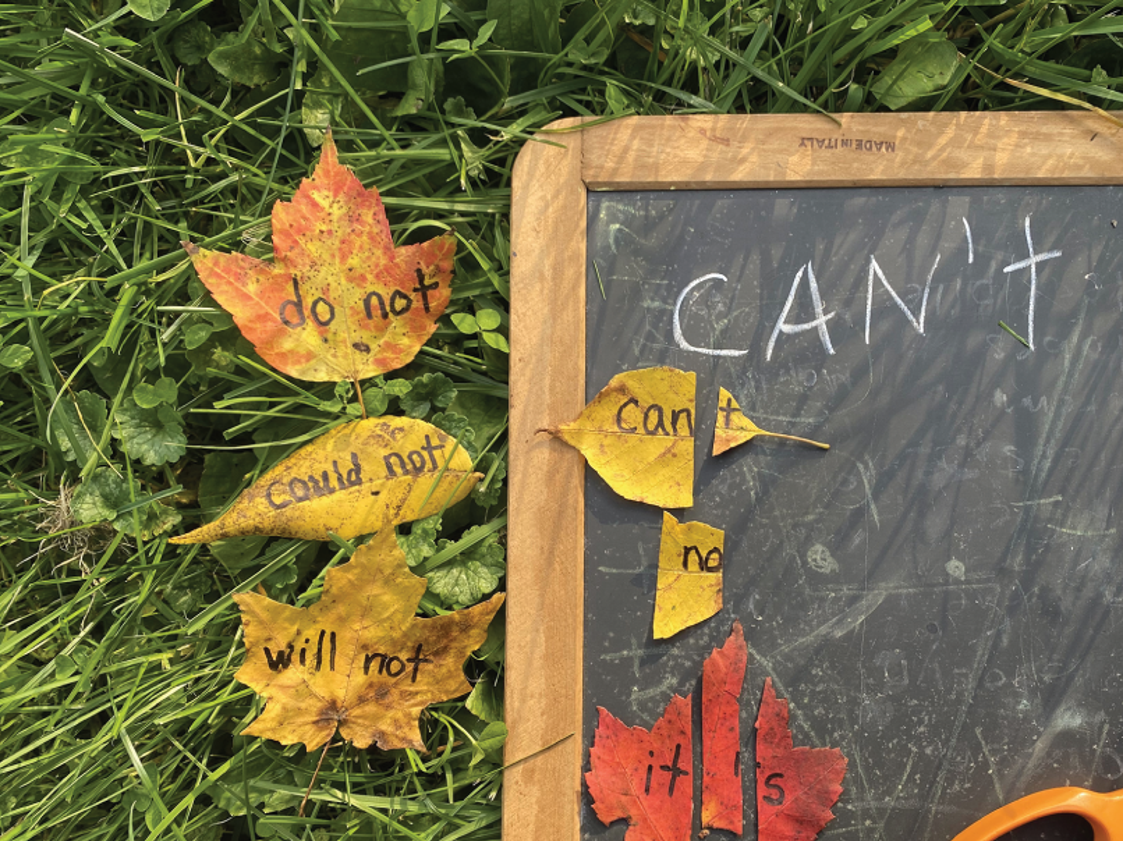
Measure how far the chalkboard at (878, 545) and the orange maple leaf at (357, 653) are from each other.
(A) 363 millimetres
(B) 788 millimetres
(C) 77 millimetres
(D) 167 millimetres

D

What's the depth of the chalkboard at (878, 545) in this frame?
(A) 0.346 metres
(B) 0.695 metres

A

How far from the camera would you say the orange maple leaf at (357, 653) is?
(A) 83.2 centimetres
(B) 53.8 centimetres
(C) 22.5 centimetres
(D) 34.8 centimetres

D

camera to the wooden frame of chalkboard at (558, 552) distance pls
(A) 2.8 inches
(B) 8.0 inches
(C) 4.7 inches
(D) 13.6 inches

D

